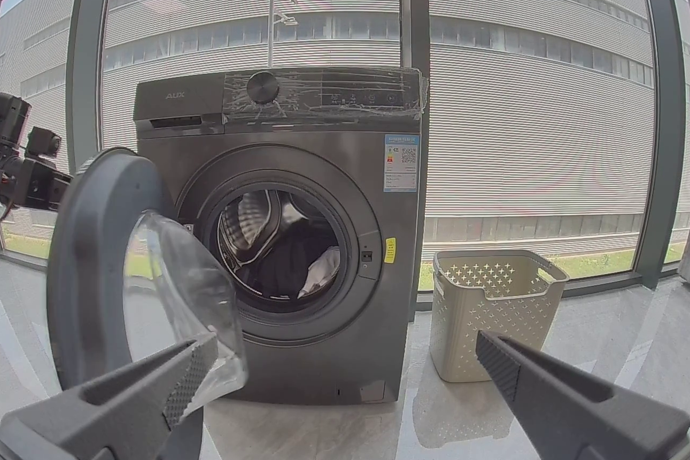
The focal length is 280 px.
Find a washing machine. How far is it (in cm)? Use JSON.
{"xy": [289, 168], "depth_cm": 52.9}
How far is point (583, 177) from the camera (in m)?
1.06
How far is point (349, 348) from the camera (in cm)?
60.8
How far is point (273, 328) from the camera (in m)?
0.60
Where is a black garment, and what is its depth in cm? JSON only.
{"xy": [278, 273], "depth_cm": 63.7}
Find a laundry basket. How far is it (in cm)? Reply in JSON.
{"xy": [524, 298], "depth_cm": 64.1}
